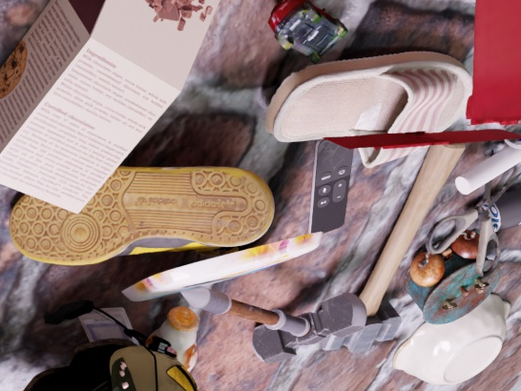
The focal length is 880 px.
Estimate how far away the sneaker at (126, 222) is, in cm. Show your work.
Edge pixels: (9, 229), (273, 197)
Real span across the view ≈ 24.8 cm
Span in the image = √((273 − 9)² + (229 − 197)²) = 266 px
Distance = focal length × real span ÷ span in the image = 880 × 24.8 ÷ 266 = 82.0 cm
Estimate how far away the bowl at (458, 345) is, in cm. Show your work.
Edge pixels: (392, 363), (508, 313)
Real span across the view ≈ 19.8 cm
Span in the image = √((508 − 392)² + (363 − 313)²) = 126 px
Distance = focal length × real span ÷ span in the image = 880 × 19.8 ÷ 126 = 138.3 cm
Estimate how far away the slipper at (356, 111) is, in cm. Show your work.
Edge pixels: (265, 120), (471, 92)
Real span across the view ≈ 20.6 cm
Span in the image = √((471 − 265)² + (120 − 92)²) = 208 px
Distance = focal length × real span ÷ span in the image = 880 × 20.6 ÷ 208 = 87.2 cm
